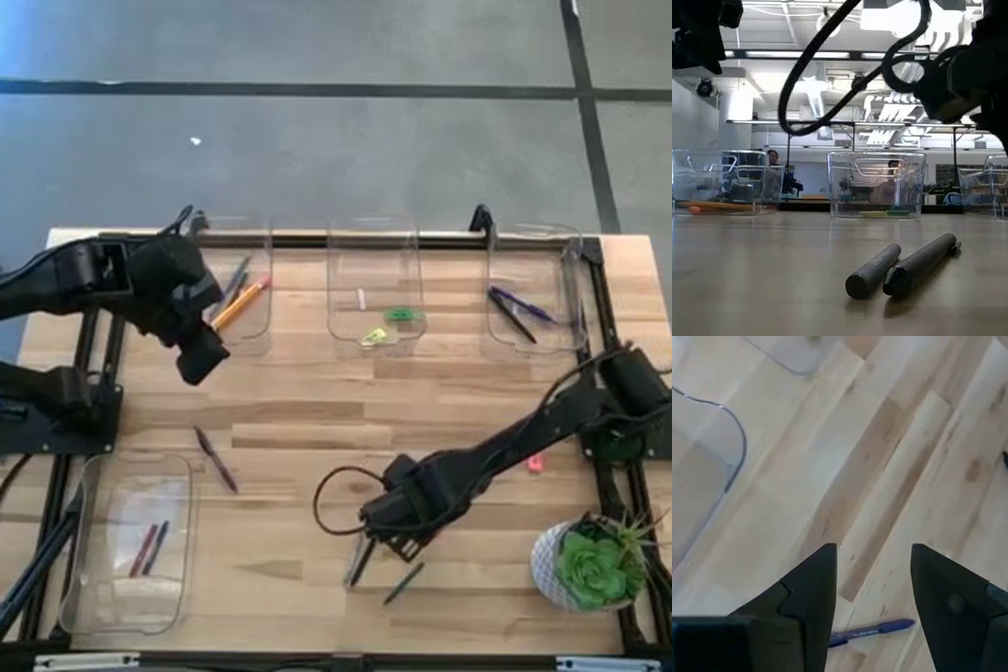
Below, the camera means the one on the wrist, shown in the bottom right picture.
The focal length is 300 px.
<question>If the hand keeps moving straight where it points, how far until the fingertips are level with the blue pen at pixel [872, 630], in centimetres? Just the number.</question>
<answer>16.9</answer>
